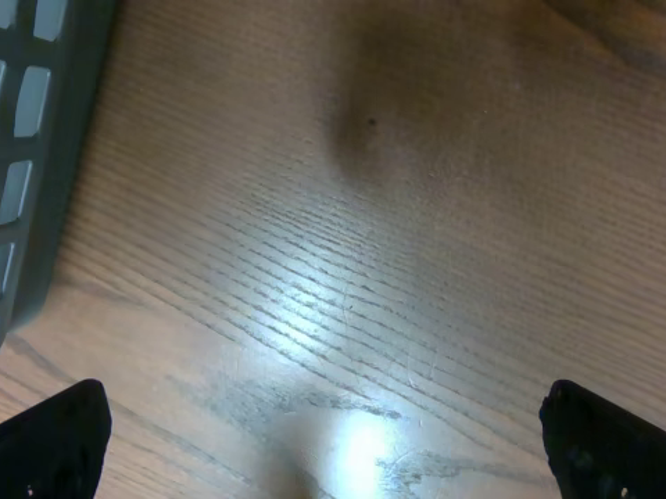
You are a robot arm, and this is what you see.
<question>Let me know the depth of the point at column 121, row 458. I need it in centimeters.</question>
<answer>Maybe 25.9 cm.</answer>
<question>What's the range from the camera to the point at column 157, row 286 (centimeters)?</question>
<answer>The point at column 157, row 286 sits about 23.0 cm away.</answer>
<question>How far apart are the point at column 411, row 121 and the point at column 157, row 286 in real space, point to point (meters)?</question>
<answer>Best guess: 0.149 m.</answer>
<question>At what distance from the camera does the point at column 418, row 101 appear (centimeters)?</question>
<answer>19.3 cm or so.</answer>
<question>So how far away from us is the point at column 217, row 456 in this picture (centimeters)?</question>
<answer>The camera is 24.8 cm from the point at column 217, row 456.</answer>
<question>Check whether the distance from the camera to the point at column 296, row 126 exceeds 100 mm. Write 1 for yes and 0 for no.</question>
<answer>1</answer>
